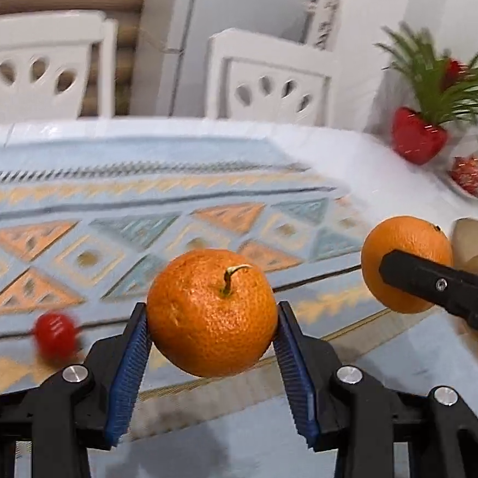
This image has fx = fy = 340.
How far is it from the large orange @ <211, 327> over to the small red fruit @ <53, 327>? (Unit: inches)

5.3 inches.

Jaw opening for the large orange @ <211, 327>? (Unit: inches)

1.7 inches.

